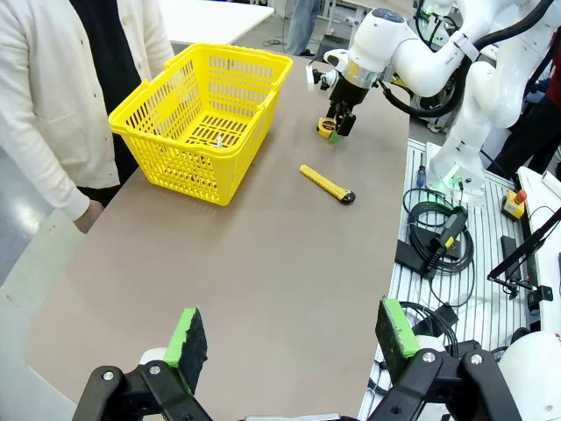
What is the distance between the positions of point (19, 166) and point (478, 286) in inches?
45.86

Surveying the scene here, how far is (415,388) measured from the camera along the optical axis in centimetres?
8.8

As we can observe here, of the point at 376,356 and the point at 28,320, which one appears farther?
the point at 28,320

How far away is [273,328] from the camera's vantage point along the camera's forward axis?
50.6cm

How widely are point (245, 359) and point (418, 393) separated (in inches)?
17.13

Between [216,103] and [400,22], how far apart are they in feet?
1.625

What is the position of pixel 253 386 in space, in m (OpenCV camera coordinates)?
(-0.039, 0.271, 0.446)

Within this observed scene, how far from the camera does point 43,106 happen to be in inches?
19.99

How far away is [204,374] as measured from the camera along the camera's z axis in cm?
45.0

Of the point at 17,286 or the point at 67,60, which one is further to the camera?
the point at 17,286

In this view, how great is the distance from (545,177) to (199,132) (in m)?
1.235

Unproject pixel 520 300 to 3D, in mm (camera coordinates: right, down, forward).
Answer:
(707, 255, 713)

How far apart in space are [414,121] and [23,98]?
2568mm

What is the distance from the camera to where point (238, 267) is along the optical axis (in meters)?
0.566

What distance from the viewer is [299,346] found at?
0.492 meters

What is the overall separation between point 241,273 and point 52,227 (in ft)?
5.287

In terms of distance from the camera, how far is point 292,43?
2.585m

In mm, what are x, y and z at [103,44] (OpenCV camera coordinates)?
(-372, -359, 535)

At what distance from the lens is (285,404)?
0.433 metres

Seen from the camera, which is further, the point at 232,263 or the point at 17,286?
the point at 17,286

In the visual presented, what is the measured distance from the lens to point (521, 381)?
253 millimetres

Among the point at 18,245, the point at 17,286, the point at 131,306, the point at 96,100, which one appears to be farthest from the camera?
the point at 18,245

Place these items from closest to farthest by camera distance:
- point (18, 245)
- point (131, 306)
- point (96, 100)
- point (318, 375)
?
1. point (318, 375)
2. point (131, 306)
3. point (96, 100)
4. point (18, 245)
